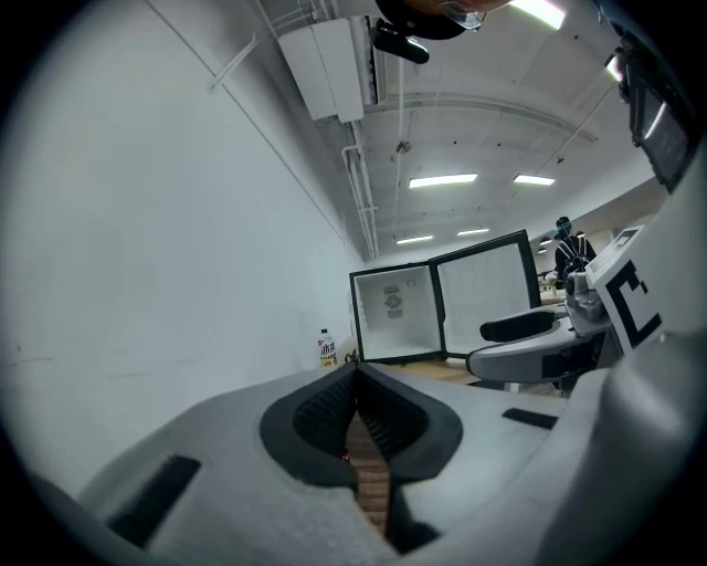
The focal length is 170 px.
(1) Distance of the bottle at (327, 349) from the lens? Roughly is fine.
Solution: ~74 cm.
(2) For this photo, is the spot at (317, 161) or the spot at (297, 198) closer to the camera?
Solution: The spot at (297, 198).
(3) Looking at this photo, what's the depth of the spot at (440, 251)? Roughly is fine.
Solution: ~494 cm.
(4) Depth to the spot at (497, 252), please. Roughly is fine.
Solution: ~49 cm.
